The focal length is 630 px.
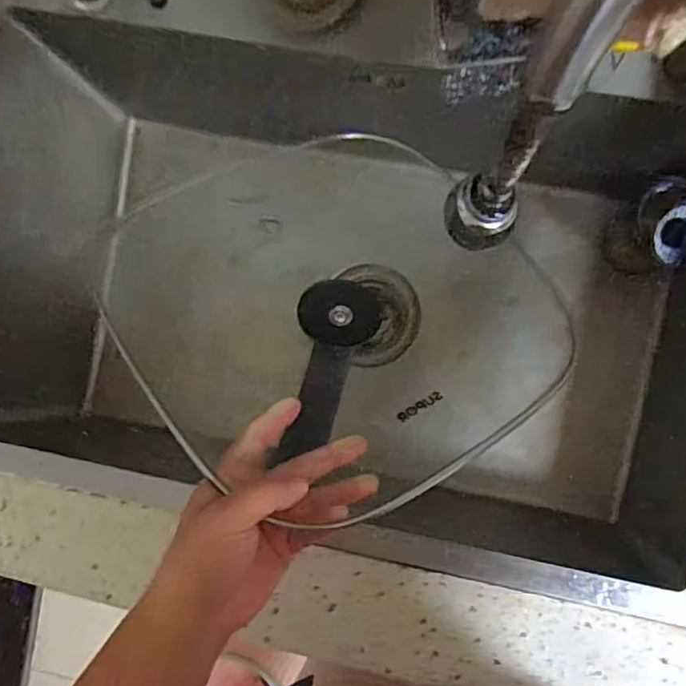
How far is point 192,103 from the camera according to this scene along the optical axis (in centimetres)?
67.3

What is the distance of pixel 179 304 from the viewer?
29.30 inches

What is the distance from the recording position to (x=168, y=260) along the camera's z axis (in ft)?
2.447

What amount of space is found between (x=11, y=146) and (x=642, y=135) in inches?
22.46

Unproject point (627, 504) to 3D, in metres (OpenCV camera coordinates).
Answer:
(0.289, 0.164, 0.595)

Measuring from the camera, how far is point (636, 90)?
458 millimetres

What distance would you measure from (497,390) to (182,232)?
0.395 meters

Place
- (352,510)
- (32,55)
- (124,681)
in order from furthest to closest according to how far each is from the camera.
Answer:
(32,55) → (352,510) → (124,681)

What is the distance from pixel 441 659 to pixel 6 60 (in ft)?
2.027

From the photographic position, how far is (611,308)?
2.041 ft

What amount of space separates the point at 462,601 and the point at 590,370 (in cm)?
29.5

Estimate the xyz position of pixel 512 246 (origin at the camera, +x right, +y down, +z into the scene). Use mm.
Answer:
(182, -99, 667)

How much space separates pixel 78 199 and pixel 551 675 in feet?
2.105

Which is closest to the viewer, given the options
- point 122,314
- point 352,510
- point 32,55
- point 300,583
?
point 352,510

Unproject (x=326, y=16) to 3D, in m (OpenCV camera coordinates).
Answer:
(-0.009, -0.247, 0.522)

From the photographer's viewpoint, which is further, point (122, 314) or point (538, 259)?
point (122, 314)

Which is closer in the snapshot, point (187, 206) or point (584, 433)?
point (584, 433)

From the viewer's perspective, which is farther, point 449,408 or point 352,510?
point 449,408

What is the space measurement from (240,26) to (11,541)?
0.470 metres

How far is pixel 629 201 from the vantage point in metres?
0.603

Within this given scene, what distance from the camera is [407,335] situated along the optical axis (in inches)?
26.58

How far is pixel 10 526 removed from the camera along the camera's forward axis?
0.551m

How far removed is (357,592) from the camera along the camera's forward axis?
19.15 inches
